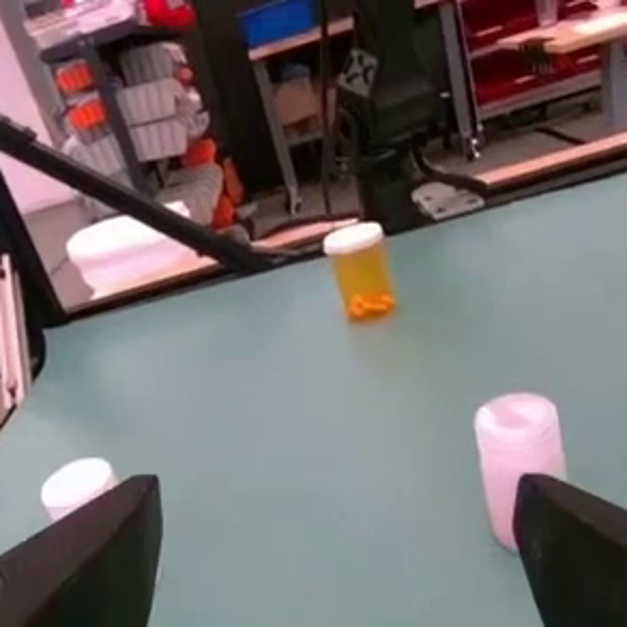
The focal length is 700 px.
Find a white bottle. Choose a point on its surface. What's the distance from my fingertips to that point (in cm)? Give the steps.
Where the fingertips would meet: at (337, 499), depth ≈ 10.9 cm
White bottle: at (516, 419), depth ≈ 27.0 cm
Ahead = object depth − fingertip depth = 27.0 − 10.9 = 16.1 cm
Right of the fingertips ≈ 8.5 cm
Down from the fingertips ≈ -0.4 cm
Straight-line distance = √(ahead² + right² + down²) = √(16.1² + 8.5² + (-0.4)²) = 18.2 cm
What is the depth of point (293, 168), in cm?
365.3
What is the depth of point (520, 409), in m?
0.273
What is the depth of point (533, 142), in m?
3.370
